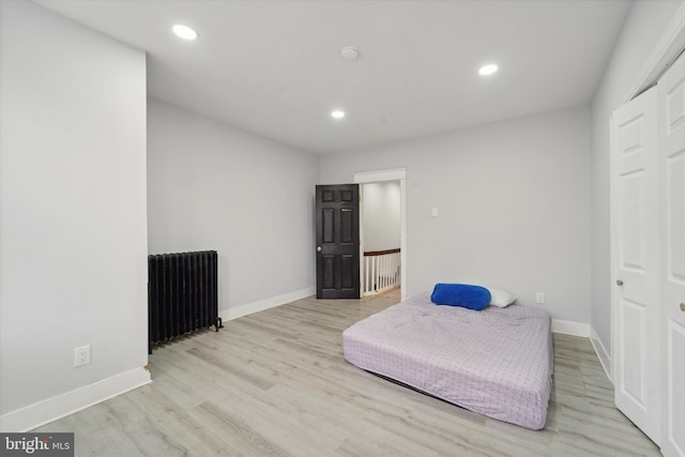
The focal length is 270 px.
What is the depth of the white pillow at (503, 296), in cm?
333.5
